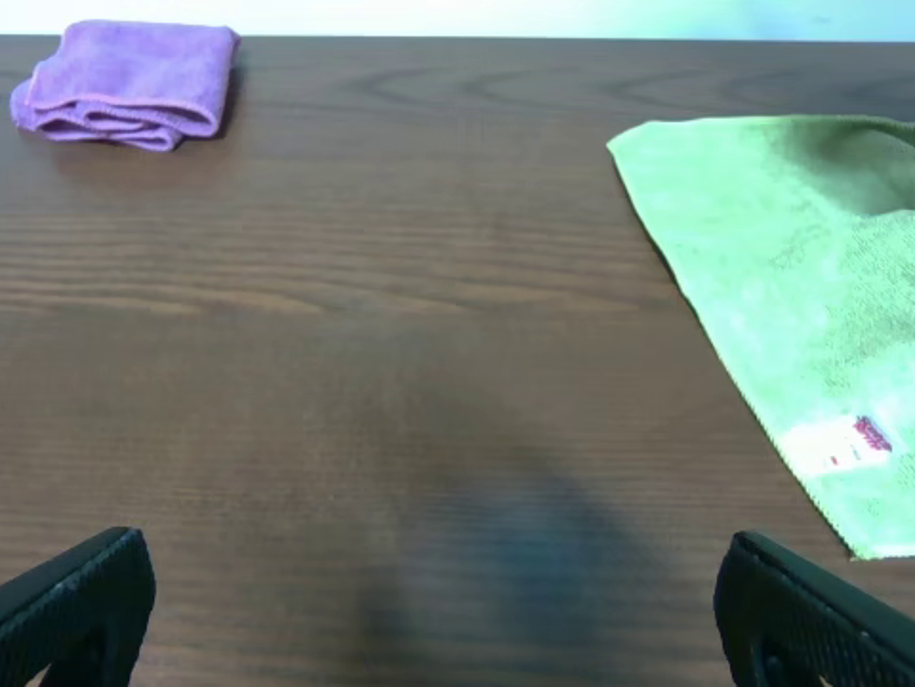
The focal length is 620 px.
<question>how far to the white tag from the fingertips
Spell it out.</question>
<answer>Twenty-four centimetres</answer>
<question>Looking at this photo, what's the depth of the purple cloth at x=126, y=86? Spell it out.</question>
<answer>Forty centimetres</answer>
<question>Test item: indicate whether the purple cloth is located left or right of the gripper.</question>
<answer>Left</answer>
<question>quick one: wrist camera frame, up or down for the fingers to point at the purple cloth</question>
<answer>Up</answer>
